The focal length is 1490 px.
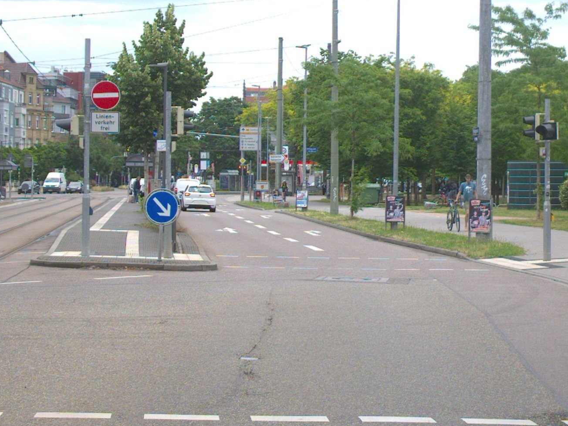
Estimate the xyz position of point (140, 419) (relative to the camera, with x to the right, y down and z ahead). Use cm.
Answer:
(-93, 133, 967)

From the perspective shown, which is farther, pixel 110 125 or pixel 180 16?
pixel 180 16

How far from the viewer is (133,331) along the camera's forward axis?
51.3 ft

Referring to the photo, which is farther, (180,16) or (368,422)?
(180,16)

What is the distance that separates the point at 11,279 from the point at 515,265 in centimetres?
1205

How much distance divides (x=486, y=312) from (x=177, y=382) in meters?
8.82

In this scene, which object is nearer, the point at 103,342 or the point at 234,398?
the point at 234,398

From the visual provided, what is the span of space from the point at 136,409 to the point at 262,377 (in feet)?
6.94

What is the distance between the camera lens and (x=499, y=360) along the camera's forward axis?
1390 centimetres

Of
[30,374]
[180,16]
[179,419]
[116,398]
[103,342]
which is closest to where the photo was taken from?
[179,419]

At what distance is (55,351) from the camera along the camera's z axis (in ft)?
44.8

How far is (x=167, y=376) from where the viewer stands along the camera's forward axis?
12.0 m

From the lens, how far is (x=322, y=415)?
10173 mm

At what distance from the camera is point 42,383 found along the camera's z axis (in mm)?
11483

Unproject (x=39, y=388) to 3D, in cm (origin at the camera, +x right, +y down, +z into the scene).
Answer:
(-182, 130, 1114)

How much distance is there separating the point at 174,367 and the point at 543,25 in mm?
45998

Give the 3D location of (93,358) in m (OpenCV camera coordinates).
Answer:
(-1.68, 1.27, 13.21)

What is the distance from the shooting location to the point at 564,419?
34.2 feet

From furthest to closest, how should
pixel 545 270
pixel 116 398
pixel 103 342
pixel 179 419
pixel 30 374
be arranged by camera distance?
1. pixel 545 270
2. pixel 103 342
3. pixel 30 374
4. pixel 116 398
5. pixel 179 419

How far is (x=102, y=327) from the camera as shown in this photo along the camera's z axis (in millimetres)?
16079

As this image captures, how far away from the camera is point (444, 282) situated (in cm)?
2619

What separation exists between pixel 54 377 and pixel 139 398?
1.34 meters

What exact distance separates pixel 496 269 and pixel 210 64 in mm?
16529
